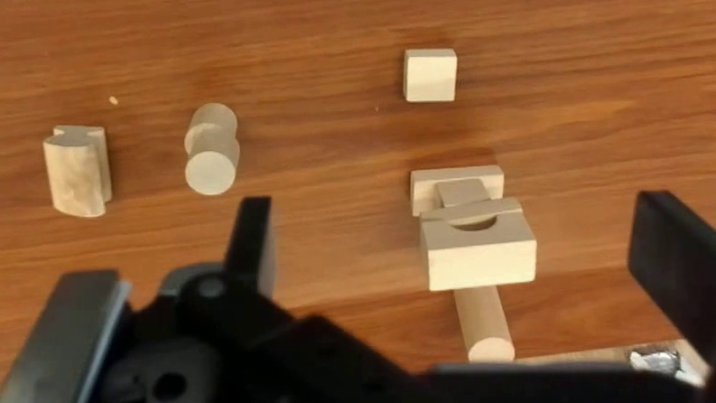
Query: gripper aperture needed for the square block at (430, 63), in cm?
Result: Around 3.2 centimeters.
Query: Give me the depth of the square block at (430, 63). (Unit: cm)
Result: Around 40.8 centimeters.
